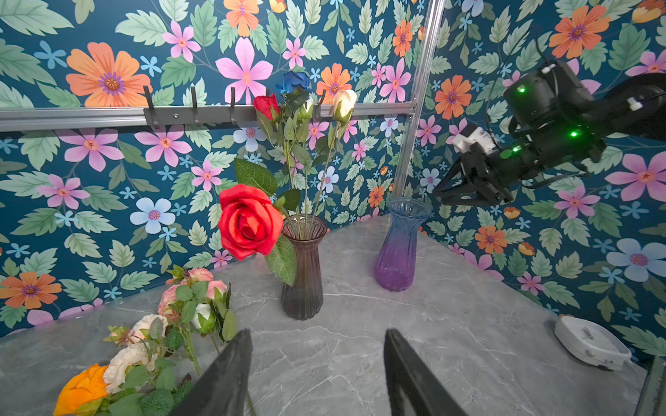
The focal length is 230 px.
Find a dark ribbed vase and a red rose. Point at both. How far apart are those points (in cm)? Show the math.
Dark ribbed vase: pixel (304, 295), depth ≈ 51.4 cm
Red rose: pixel (264, 103), depth ≈ 48.9 cm
Offset across the image ≈ 39.6 cm
Depth offset = 51.4 − 48.9 = 2.5 cm
Distance = √(offset across the image² + depth offset²) = √(39.6² + 2.5²) = 39.7 cm
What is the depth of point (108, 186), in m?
0.48
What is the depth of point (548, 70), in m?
0.31
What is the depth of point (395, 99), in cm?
80.3
